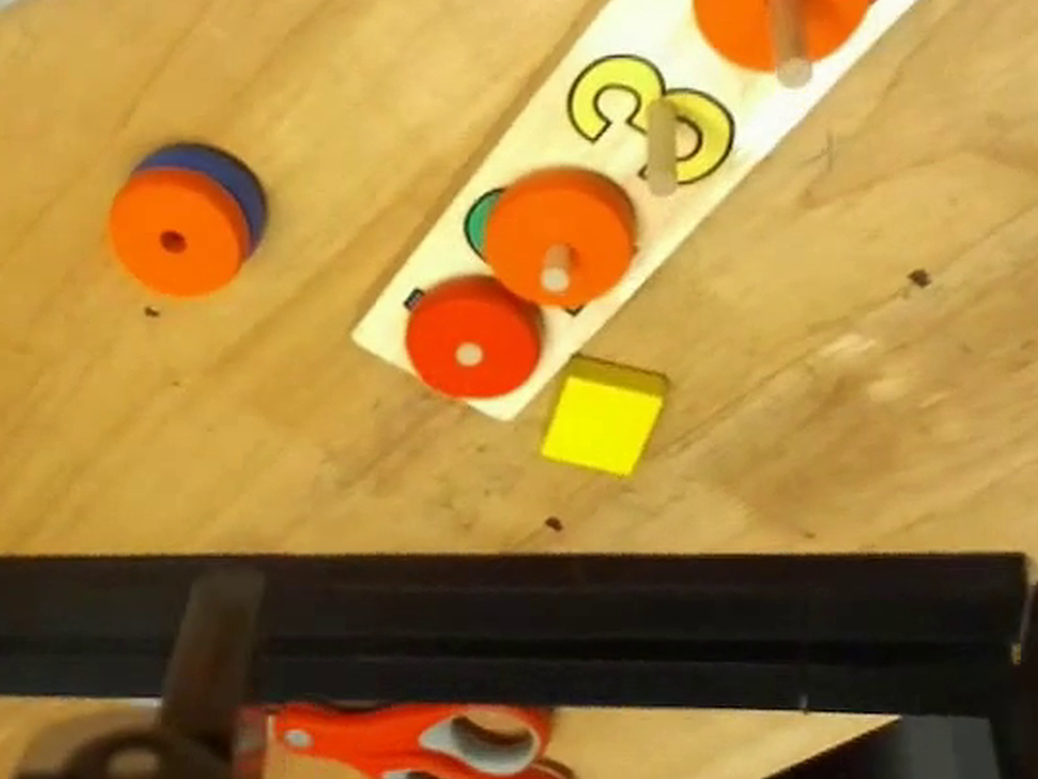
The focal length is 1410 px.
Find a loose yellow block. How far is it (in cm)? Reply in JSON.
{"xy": [605, 415], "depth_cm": 40.2}
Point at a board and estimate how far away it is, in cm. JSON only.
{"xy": [536, 141], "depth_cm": 34.1}
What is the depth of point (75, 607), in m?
0.504
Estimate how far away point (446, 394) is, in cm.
38.7
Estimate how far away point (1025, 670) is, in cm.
16.0
